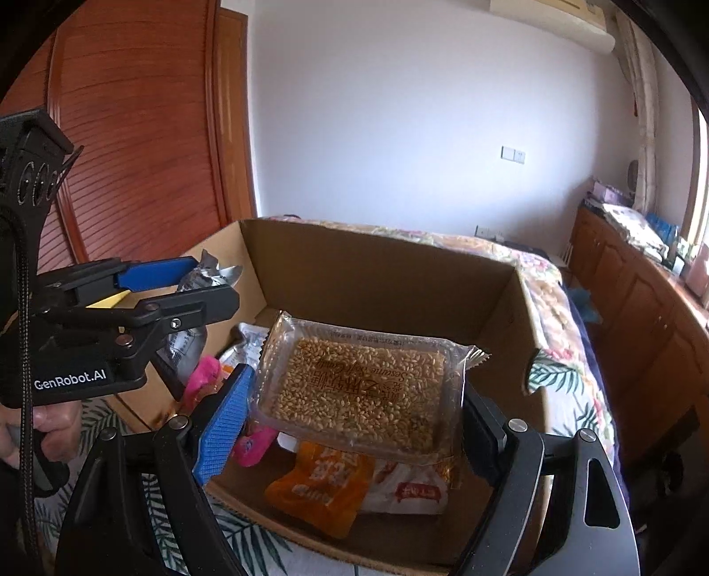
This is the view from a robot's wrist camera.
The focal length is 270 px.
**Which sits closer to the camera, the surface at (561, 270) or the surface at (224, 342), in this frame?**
surface at (224, 342)

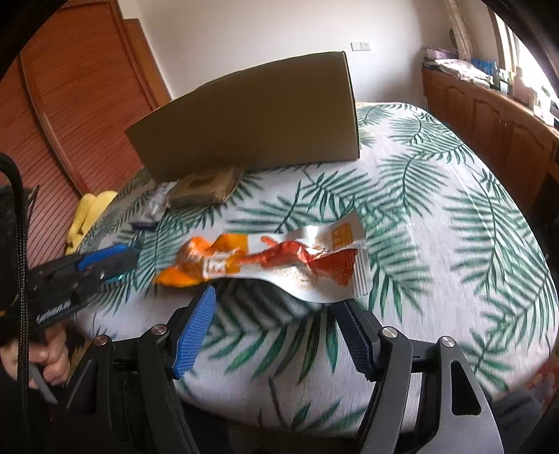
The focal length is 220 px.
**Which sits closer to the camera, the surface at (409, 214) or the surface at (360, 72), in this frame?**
surface at (409, 214)

